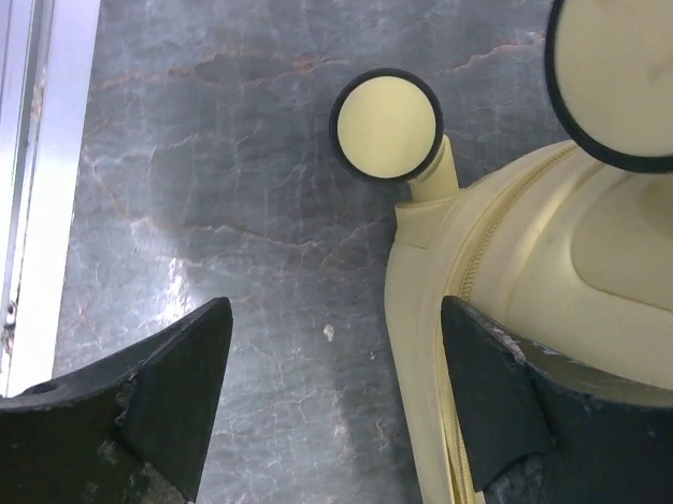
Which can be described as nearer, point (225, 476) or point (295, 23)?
point (295, 23)

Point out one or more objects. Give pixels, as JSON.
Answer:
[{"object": "suitcase wheel", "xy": [387, 125]}]

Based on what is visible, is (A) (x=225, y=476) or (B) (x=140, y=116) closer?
(B) (x=140, y=116)

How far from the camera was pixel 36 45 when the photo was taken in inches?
7.98

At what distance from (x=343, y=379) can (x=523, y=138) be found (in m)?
0.196

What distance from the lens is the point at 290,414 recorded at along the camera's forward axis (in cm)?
26.6

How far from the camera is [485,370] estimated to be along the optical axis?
0.103 meters

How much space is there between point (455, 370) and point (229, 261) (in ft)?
0.497

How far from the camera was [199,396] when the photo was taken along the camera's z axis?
0.368ft

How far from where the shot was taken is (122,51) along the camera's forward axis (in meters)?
0.211

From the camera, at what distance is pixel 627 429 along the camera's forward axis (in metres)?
0.052

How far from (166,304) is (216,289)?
29 millimetres

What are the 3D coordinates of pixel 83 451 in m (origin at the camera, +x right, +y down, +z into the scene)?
(-0.038, 0.030, 0.063)

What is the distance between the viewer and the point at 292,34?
0.748ft

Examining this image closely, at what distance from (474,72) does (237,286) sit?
19.4 cm

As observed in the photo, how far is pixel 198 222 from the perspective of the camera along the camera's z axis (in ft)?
0.765

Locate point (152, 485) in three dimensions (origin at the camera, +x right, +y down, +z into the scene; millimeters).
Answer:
(-38, 48, 85)

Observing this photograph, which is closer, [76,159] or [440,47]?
[76,159]
